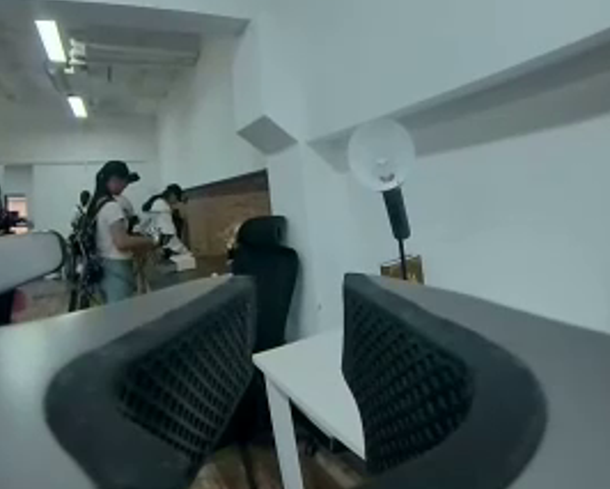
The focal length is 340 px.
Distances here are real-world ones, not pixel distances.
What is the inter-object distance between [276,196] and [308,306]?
0.55 meters

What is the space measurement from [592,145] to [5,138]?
22.367 ft

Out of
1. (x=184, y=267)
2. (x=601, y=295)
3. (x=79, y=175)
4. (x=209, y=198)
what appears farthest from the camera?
(x=79, y=175)

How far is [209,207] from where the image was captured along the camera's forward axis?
149.58 inches

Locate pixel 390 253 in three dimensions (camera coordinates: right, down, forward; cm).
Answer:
(33.3, 4.4, 138.0)

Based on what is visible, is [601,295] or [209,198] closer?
[601,295]

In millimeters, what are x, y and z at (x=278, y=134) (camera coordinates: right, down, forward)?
(-120, -481, 1490)

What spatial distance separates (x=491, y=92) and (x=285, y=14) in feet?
3.46

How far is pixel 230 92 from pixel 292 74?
1.21m

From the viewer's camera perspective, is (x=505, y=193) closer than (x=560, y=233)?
No

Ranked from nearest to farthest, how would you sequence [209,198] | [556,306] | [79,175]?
[556,306]
[209,198]
[79,175]

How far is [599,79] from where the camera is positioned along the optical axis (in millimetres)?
598

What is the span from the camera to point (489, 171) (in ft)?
3.06

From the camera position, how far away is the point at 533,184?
831 mm

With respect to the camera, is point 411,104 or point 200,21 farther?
point 200,21

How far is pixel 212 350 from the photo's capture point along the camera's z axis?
0.11 m

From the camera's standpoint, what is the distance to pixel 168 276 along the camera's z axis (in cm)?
252.8

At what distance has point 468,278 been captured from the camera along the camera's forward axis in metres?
1.09

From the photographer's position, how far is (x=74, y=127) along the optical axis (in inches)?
192.23

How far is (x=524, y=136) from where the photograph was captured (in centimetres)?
81.1

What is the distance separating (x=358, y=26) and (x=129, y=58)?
288.7 cm

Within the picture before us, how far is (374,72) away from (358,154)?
0.48 metres

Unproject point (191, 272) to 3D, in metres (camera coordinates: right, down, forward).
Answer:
(-0.806, 0.222, 2.534)
